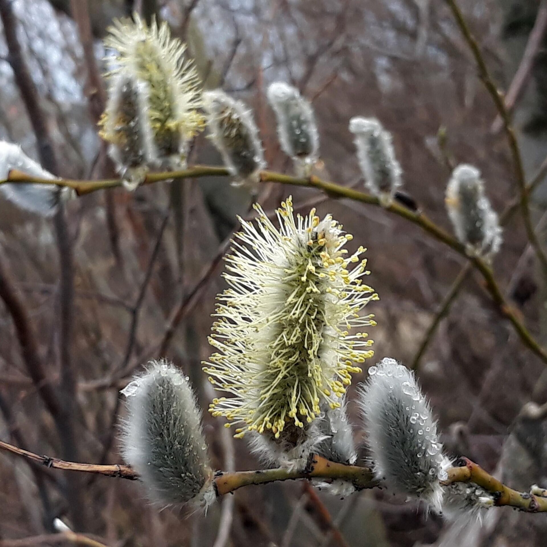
<question>Give me the width of the fuzzy grey catkin at (402, 432), please.</question>
<answer>Around 1.0 cm across.</answer>
<question>Give me the width of the catkin with yellow tips at (287, 324), please.</question>
<answer>Around 2.5 cm across.</answer>
<question>Please estimate the real-world length of the fuzzy grey catkin at (402, 432), taking its longest visible dimension.</question>
<answer>around 2.3 cm</answer>
<question>How far does the catkin with yellow tips at (287, 324) extend at its longest?</question>
<answer>3.7 cm.</answer>
